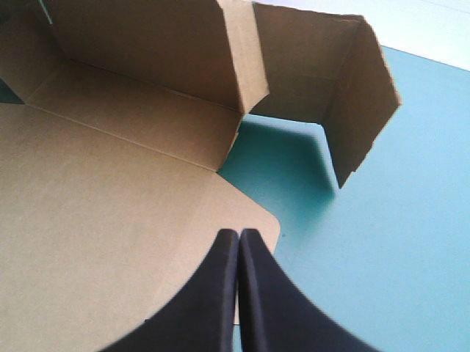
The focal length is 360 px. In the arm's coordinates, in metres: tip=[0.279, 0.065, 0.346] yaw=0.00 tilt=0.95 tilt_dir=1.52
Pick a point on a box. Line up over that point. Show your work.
Box: pixel (111, 221)
Spot straight below the gripper: (208, 348)
Gap right in the image ≈ -0.114 m
Gap up in the image ≈ 0.121 m
Image right, in the arm's axes = (cos(yaw), sin(yaw)) = (cos(0.00), sin(0.00)) = (1.000, 0.000)
Image up, in the arm's axes = (-sin(yaw), cos(yaw)) = (0.000, 1.000)
Move = gap right × image right + gap up × image up = -0.114 × (1.000, 0.000) + 0.121 × (0.000, 1.000) = (-0.114, 0.121) m
Goal = tip + move = (0.279, 0.065) + (-0.114, 0.121) = (0.165, 0.186) m
Distance to move = √((-0.114)² + 0.121²) = 0.166 m
Lined up to begin with (within 0.02 m)? 0.166 ≥ 0.02, so no
